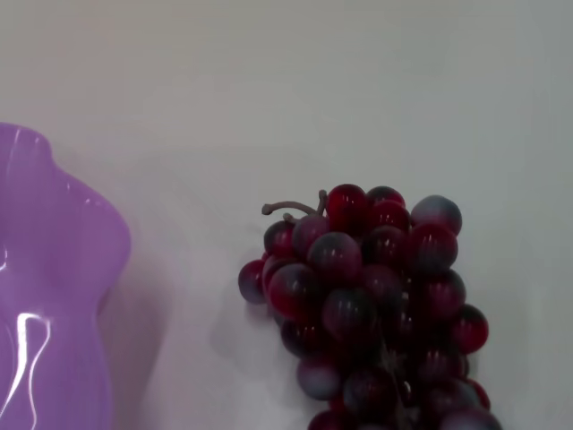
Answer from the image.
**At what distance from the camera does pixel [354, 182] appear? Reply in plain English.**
I'd estimate 28.3 cm.

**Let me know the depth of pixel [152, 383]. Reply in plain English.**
About 22.4 cm from the camera.

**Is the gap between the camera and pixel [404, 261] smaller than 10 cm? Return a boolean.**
False

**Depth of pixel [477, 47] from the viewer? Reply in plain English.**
I'd say 34.1 cm.

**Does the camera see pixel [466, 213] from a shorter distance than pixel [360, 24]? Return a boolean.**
True

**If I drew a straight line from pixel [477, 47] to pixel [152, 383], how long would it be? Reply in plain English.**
roughly 27.2 cm

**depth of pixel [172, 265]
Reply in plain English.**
Its depth is about 25.9 cm.

